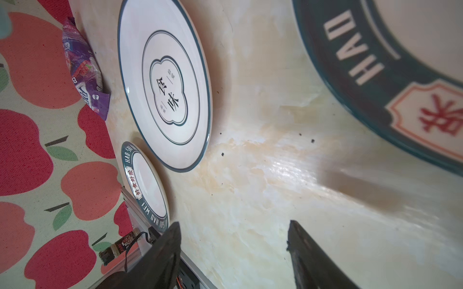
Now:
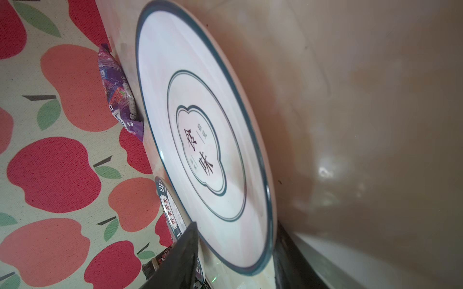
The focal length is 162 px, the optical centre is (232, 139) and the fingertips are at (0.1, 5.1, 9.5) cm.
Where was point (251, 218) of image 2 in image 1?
[200, 129]
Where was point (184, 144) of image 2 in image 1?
[155, 93]
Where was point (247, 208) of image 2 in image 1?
[199, 122]
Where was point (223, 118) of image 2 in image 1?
[185, 58]
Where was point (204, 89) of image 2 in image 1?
[173, 41]
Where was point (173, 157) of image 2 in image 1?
[145, 111]
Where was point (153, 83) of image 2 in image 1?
[131, 45]
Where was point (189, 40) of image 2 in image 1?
[168, 3]
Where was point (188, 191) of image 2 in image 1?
[156, 136]
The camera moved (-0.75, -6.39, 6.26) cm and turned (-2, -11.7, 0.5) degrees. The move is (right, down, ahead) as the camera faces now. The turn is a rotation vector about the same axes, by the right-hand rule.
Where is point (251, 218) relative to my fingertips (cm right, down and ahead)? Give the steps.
Match in image 1: (200, 129)
Lens distortion: small
Corrected for the turn = (200, 129) rotated by (2, 11.7, -0.5) degrees = (233, 124)
Disparity in y = 124 - 218 = -94 px
Pixels from centre = 124 - 139 = -15 px
Depth = (focal length · move down - pixels from centre · move ahead) / disparity = (162 · (-6.39) - (-15) · 6.26) / (-94) = (-1035.18 - (-93.9)) / (-94) = -941.28 / (-94) = 10.0 cm
Right of the camera ≈ 1.2 cm
Down from the camera ≈ 4.6 cm
From the fingertips = (right, down, depth) - fingertips = (1.2, 4.6, 10.0) - (0.1, 5.1, 9.5) = (1.1, -0.5, 0.5) cm
Between the fingers? maybe
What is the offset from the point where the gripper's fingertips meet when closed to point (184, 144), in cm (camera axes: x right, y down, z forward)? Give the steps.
Match in image 1: (155, 93)
Lens distortion: small, but non-square pixels can throw off triangulation
Depth by eye ≈ 15.3 cm
Right of the camera = (x - centre x) · depth / focal length = (184 - 232) · 15.3 / 162 = -4.5 cm
Down from the camera = (y - centre y) · depth / focal length = (144 - 139) · 15.3 / 162 = 0.5 cm
From the fingertips = (right, down, depth) - fingertips = (-4.5, 0.5, 15.3) - (0.1, 5.1, 9.5) = (-4.6, -4.6, 5.8) cm
Between the fingers? no
